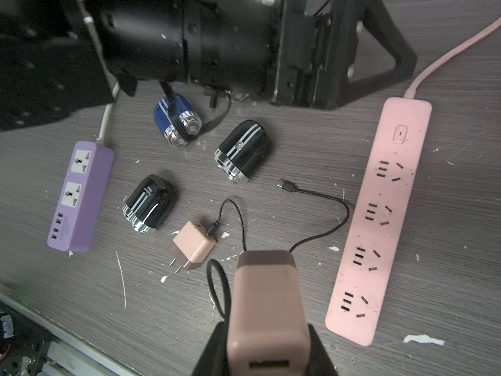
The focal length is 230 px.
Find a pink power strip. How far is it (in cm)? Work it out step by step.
Position in the image: (382, 202)
Edge pixels: (347, 338), (409, 99)
Size in pixels = sqrt((409 - 347)**2 + (338 - 99)**2) = 247 px
True size ~ 22.9 cm
Depth = focal length * true size / size in pixels = 230 * 22.9 / 247 = 21.3 cm
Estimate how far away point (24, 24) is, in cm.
10.1
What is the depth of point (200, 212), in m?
0.315
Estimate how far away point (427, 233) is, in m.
0.231
